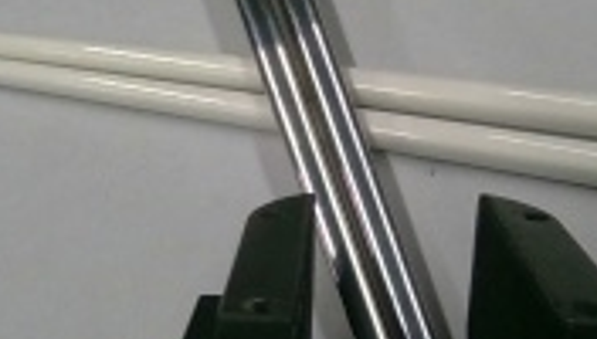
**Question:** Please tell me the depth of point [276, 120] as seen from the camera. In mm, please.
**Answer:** Maybe 134 millimeters.

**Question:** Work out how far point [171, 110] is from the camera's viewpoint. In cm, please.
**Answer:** About 14.1 centimeters.

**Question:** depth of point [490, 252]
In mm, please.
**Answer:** Looks like 89 millimeters.

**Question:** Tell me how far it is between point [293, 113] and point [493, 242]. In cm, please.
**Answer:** About 5.4 centimeters, straight-line.

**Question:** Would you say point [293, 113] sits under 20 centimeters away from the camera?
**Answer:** yes

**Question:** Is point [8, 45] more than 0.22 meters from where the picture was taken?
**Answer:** no

